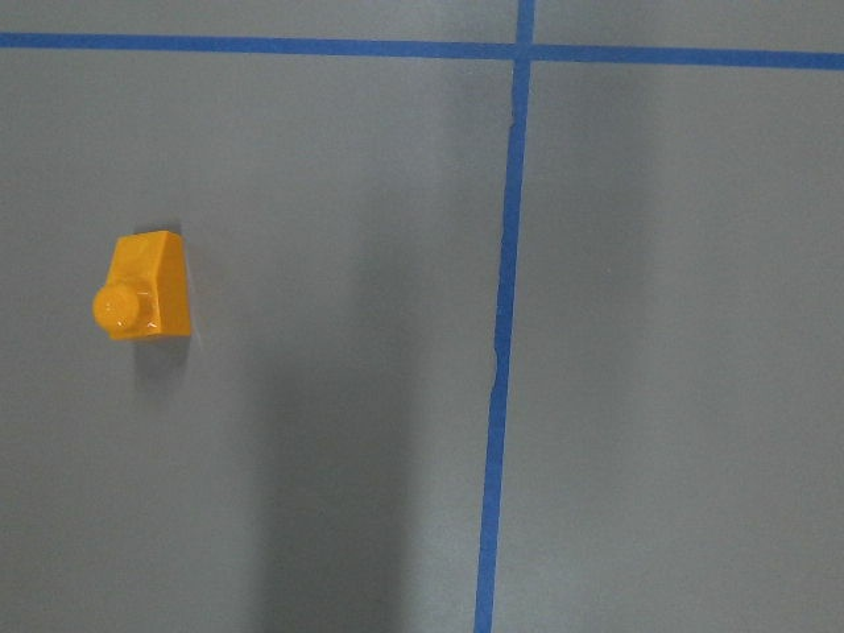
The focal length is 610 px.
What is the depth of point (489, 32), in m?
0.37
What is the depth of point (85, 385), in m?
0.38
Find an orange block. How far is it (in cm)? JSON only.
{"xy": [141, 300], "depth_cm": 33.4}
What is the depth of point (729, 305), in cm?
35.0
